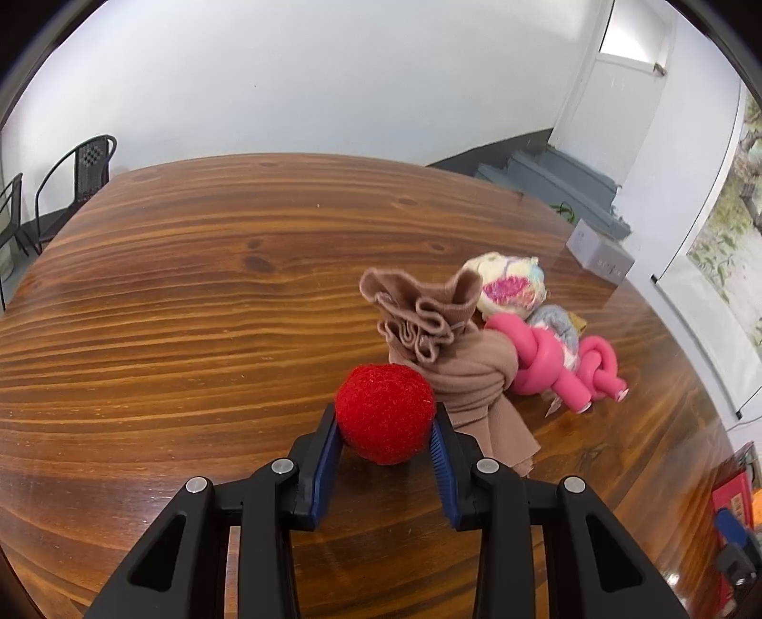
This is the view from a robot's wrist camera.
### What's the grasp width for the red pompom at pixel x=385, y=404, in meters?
Roughly 0.04 m

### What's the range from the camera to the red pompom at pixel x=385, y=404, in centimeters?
Roughly 10 cm

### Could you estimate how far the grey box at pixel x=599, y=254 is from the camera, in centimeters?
Roughly 36 cm

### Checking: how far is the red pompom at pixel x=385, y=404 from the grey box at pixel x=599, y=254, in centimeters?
Roughly 45 cm

